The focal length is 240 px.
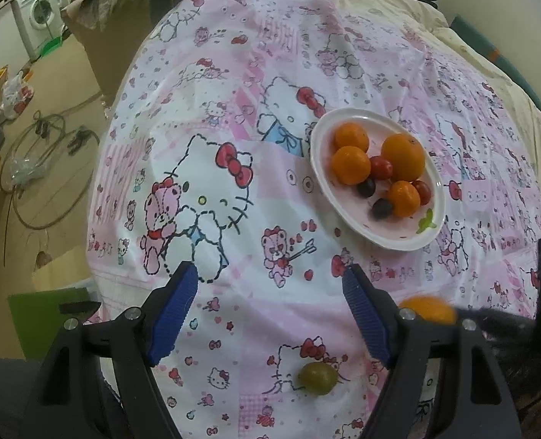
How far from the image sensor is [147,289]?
0.531 ft

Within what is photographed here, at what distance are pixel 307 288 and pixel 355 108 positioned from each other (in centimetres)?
23.4

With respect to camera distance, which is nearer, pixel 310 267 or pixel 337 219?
pixel 310 267

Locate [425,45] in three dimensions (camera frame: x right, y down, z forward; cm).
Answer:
(41.2, -45.0, 38.8)

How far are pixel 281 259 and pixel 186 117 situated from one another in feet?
0.574

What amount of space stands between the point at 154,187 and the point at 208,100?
116mm

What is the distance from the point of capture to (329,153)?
0.837ft

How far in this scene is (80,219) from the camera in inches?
24.87

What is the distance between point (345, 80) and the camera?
12.46 inches

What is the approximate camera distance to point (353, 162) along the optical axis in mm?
225

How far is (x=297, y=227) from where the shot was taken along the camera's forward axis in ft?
0.702

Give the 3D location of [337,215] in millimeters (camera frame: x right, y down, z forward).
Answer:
(69, -4, 233)

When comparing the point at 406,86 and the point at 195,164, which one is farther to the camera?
the point at 406,86

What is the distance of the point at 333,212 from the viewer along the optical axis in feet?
0.765

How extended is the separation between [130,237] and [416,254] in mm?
298

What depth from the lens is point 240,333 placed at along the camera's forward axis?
0.166 m

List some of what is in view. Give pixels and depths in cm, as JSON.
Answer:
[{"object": "white plate", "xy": [402, 240], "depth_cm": 22.1}]
